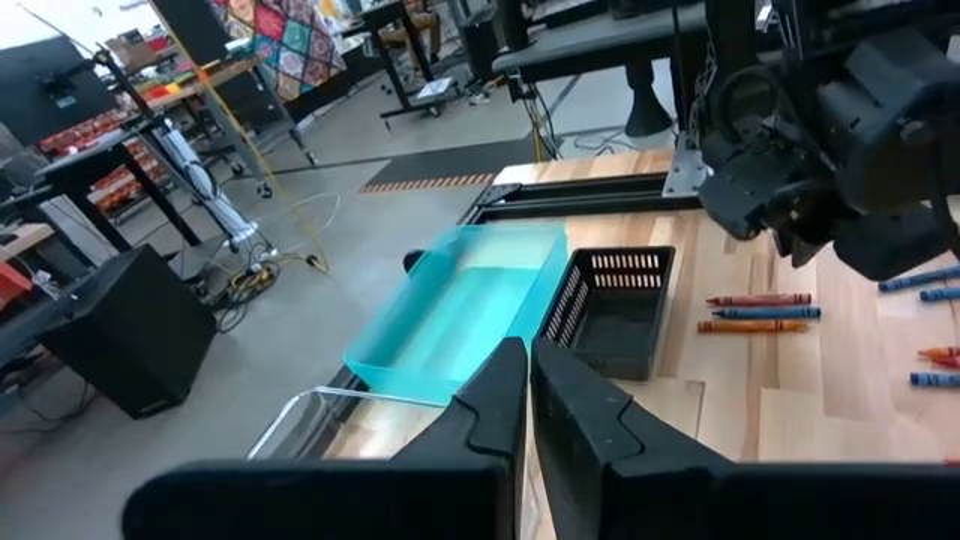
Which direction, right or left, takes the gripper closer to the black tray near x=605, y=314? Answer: right
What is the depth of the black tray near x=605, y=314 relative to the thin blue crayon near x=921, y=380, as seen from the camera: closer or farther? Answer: farther
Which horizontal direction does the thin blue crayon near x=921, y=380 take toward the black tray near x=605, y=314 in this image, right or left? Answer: left
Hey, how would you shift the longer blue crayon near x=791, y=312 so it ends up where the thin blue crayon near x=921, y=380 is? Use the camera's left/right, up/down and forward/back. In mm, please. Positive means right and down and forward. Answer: (45, 45, -87)
